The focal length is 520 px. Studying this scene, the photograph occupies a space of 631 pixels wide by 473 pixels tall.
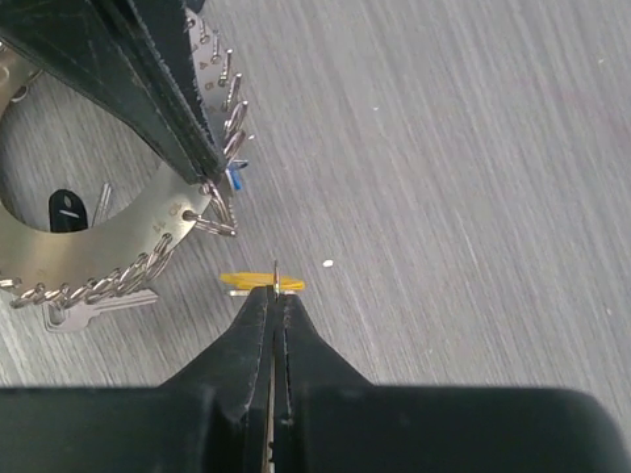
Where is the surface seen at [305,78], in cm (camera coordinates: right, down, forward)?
(-0.6, -8.9, 29.0)

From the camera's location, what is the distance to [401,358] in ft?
0.975

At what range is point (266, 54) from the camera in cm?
28.3

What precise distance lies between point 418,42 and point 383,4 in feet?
0.103

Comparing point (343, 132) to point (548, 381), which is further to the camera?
point (548, 381)

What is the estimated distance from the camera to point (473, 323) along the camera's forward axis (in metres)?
0.316

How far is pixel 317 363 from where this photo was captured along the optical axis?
90mm

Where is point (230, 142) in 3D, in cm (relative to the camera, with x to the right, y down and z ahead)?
(-3.2, -3.5, 19.0)

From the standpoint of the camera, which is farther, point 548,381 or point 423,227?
point 548,381

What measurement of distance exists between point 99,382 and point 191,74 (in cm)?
16.7

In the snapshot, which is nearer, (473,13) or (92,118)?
(92,118)

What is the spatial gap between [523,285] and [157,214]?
23.9 centimetres

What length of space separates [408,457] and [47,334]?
0.242m

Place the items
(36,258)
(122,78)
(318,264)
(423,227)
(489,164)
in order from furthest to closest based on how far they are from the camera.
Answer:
(489,164), (423,227), (318,264), (36,258), (122,78)

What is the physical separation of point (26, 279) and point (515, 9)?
1.097 feet

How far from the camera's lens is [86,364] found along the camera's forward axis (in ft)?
0.779

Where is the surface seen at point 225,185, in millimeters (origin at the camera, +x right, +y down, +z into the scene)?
(-33, -18, 185)

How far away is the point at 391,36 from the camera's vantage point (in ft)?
1.024

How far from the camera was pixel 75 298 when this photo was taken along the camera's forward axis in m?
0.193

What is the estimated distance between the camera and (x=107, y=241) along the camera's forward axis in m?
0.199

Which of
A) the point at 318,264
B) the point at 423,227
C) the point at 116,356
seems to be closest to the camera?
the point at 116,356

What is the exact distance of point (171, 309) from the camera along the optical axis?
25.4 cm

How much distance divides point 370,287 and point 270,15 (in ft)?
0.532
